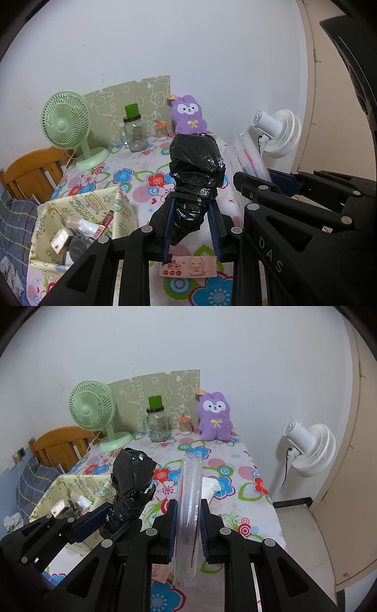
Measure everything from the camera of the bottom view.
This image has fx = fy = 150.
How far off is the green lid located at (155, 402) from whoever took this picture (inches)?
19.6 inches
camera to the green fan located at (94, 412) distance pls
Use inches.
16.7 inches
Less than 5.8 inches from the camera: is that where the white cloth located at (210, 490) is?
nope
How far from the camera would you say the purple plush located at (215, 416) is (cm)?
53.0 centimeters
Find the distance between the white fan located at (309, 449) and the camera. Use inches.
19.2 inches
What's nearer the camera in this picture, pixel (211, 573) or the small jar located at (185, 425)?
pixel (211, 573)
